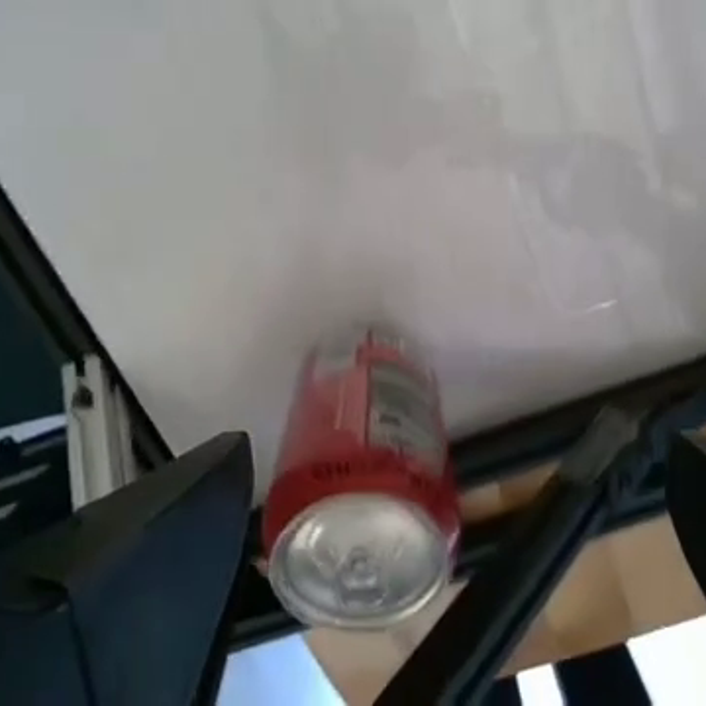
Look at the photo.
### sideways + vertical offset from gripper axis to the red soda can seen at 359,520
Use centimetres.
2.8 centimetres left / 6.1 centimetres down

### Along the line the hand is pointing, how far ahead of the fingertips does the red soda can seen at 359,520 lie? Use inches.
2.8 inches

